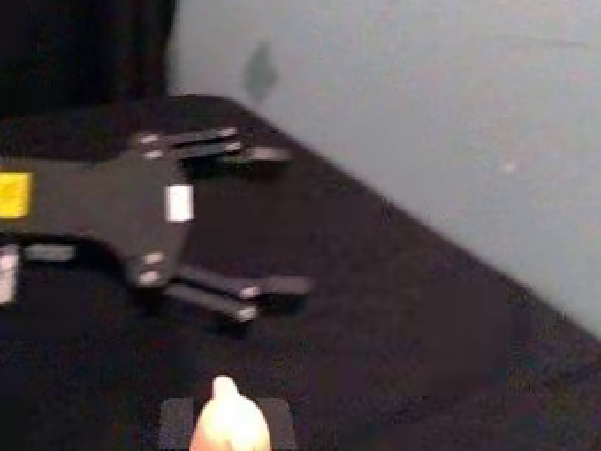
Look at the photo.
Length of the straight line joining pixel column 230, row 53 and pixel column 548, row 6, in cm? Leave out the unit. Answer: 42.5
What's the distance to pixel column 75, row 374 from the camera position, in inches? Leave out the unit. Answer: 15.3
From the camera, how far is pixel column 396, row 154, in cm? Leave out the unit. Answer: 61.0
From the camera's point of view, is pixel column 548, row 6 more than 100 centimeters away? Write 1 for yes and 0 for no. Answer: 0
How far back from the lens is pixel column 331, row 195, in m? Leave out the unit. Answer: 0.618
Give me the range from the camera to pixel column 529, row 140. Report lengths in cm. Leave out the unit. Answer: 49.6
